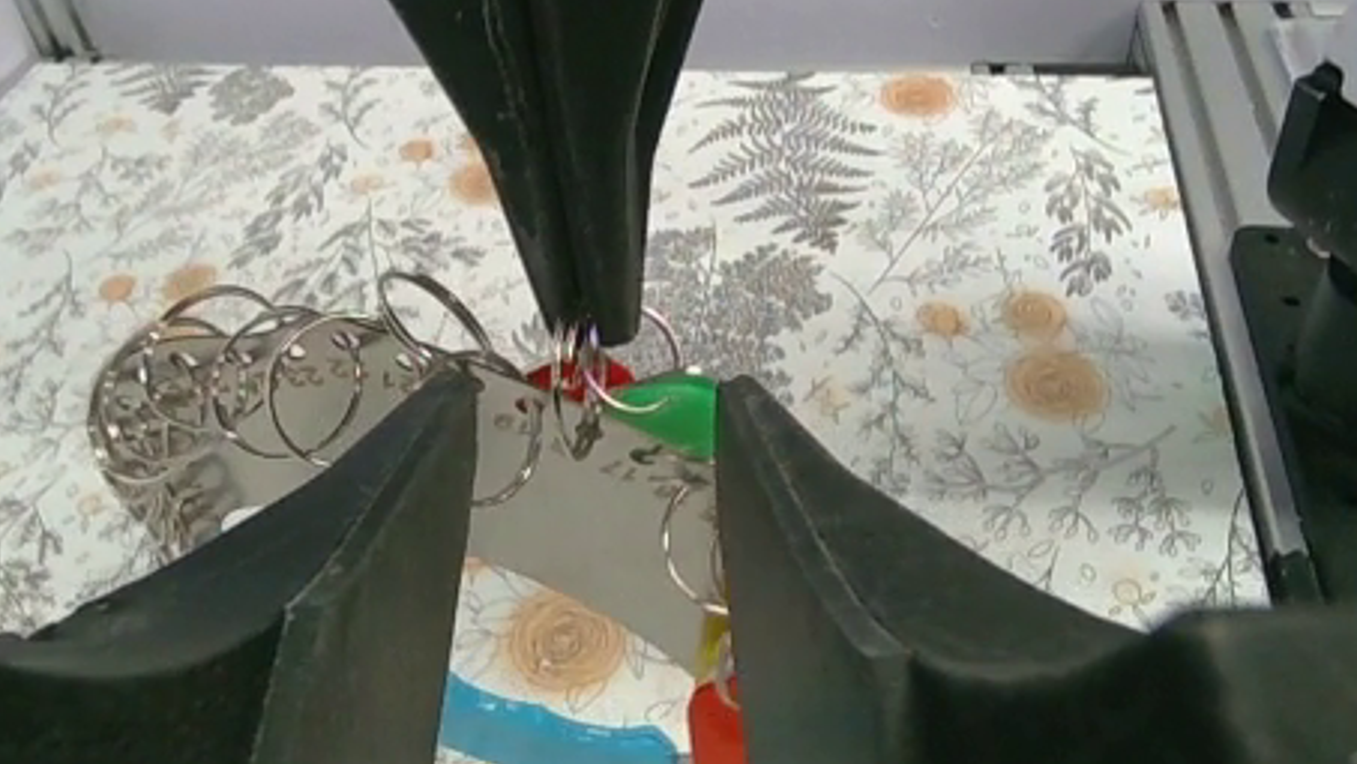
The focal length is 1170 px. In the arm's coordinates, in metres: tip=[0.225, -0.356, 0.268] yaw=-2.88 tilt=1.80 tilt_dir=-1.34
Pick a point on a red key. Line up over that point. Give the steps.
Red key: at (615, 376)
Spot straight below the gripper: (588, 394)
Gap right in the picture ≈ 0.001 m
Gap up in the picture ≈ 0.024 m
Picture right, in the arm's axes = (cos(yaw), sin(yaw)) = (cos(-2.88), sin(-2.88)) = (-0.966, -0.259)
Picture up, in the arm's axes = (-sin(yaw), cos(yaw)) = (0.259, -0.966)
Move = gap right × picture right + gap up × picture up = 0.001 × (-0.966, -0.259) + 0.024 × (0.259, -0.966) = (0.005, -0.023) m
Goal = tip + move = (0.225, -0.356) + (0.005, -0.023) = (0.230, -0.379) m
Length of the move = √(0.005² + (-0.023)²) = 0.024 m
Lined up to begin with (within 0.02 m)? 0.024 ≥ 0.02, so no
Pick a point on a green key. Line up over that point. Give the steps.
Green key: at (675, 405)
Spot straight below the gripper: (588, 394)
Gap right in the picture ≈ 0.010 m
Gap up in the picture ≈ 0.018 m
Picture right, in the arm's axes = (cos(yaw), sin(yaw)) = (cos(-2.88), sin(-2.88)) = (-0.966, -0.259)
Picture up, in the arm's axes = (-sin(yaw), cos(yaw)) = (0.259, -0.966)
Move = gap right × picture right + gap up × picture up = 0.010 × (-0.966, -0.259) + 0.018 × (0.259, -0.966) = (-0.005, -0.020) m
Goal = tip + move = (0.225, -0.356) + (-0.005, -0.020) = (0.220, -0.376) m
Length of the move = √((-0.005)² + (-0.020)²) = 0.021 m
Lined up to begin with (within 0.02 m)? 0.021 ≥ 0.02, so no
